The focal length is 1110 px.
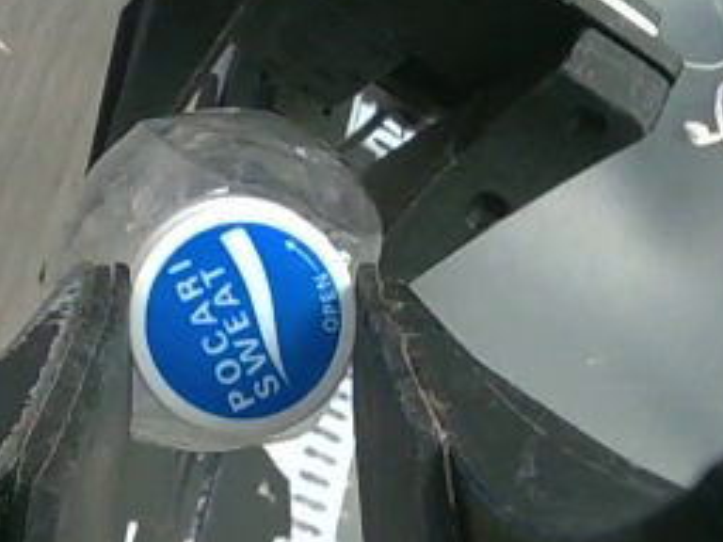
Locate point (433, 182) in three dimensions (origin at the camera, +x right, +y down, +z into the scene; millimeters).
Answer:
(15, -19, 230)

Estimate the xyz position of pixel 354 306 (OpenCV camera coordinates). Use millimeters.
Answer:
(-1, 4, 133)

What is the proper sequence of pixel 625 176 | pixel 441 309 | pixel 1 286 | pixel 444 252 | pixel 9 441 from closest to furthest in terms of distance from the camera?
pixel 9 441 < pixel 444 252 < pixel 1 286 < pixel 441 309 < pixel 625 176

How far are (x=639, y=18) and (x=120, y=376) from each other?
15.0 centimetres

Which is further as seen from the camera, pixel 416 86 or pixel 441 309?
pixel 441 309

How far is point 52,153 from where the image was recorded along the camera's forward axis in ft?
1.584

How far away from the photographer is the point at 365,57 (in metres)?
0.250

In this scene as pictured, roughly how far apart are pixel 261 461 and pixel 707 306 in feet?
1.150

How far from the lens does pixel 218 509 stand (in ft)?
1.607

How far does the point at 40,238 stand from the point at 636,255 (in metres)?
0.382

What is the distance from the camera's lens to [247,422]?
5.36 inches

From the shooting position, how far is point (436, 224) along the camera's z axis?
0.775ft

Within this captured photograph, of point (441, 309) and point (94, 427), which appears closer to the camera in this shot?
point (94, 427)

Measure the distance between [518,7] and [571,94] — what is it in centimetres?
2.0

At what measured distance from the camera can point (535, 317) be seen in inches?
24.97

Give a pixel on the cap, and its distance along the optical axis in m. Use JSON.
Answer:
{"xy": [238, 331], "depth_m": 0.133}

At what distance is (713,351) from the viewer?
28.36 inches

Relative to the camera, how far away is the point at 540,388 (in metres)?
0.624
